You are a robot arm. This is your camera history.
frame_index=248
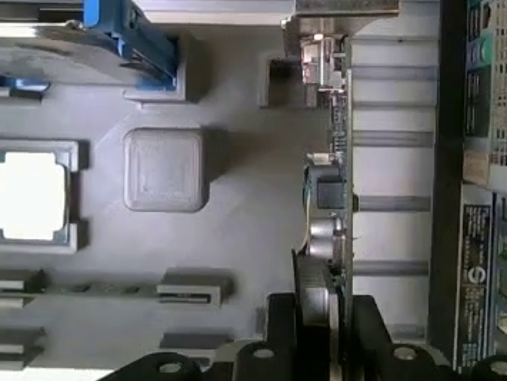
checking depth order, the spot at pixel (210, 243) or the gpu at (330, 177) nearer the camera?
gpu at (330, 177)
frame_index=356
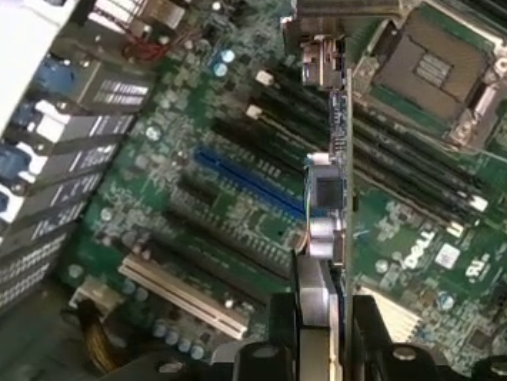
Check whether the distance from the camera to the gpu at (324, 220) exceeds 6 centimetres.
yes
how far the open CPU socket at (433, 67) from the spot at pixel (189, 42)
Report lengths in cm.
14.8
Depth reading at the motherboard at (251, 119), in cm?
34.4
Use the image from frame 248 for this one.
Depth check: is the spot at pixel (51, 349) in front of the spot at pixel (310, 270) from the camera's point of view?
no
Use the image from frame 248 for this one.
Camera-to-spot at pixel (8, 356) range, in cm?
33.1
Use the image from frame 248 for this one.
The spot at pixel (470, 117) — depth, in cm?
30.2
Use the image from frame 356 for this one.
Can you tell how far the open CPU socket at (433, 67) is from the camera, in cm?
33.2
